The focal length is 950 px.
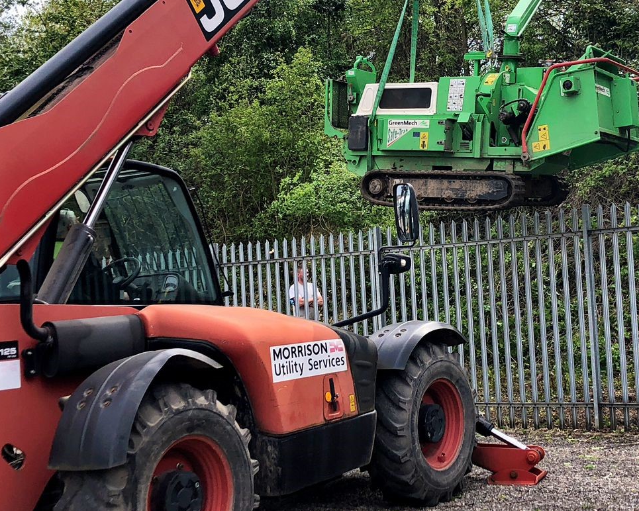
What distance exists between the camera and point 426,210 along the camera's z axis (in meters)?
12.3

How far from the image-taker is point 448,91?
11199 millimetres

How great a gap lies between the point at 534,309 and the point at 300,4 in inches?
636

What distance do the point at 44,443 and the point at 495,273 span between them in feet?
21.0

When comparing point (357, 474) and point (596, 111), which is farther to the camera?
point (596, 111)

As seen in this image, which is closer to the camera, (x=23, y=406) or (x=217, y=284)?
(x=23, y=406)

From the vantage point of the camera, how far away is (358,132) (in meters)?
11.9

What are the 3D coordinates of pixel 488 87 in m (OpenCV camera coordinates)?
(1.95, -1.93, 10.91)

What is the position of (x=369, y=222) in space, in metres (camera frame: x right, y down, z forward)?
(0.91, -0.60, 17.26)

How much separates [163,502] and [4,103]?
1947 millimetres

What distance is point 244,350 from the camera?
4792 mm

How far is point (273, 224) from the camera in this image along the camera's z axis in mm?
18650

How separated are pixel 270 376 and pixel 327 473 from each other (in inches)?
28.6

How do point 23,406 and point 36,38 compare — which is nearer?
point 23,406

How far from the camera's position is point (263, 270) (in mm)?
11449

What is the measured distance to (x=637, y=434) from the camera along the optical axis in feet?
28.4

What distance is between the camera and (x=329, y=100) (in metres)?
12.3

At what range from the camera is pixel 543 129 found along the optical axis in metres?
10.3

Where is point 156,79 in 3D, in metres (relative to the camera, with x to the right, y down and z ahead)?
(-0.85, -0.92, 4.99)

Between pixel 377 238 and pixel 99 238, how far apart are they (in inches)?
224

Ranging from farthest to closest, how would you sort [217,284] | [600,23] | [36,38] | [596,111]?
1. [36,38]
2. [600,23]
3. [596,111]
4. [217,284]

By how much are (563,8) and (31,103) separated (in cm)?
1561

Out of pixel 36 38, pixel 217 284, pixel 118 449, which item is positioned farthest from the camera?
pixel 36 38
